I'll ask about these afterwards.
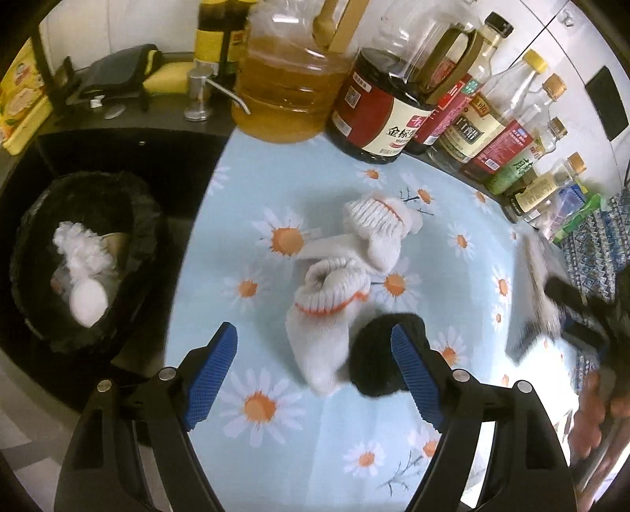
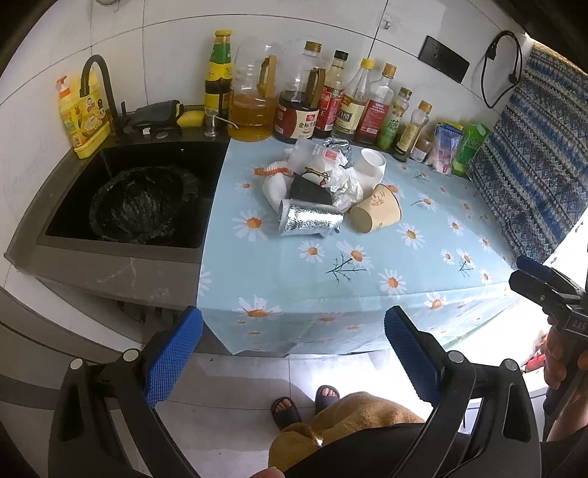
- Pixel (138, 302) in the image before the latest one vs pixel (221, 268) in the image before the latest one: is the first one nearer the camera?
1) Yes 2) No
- 2) No
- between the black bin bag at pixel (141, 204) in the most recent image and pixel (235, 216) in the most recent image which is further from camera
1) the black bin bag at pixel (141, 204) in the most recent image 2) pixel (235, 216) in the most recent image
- 1) the black bin bag at pixel (141, 204) in the most recent image
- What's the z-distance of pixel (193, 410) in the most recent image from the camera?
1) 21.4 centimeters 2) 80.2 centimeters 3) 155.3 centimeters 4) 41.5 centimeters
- 2) 80.2 centimeters
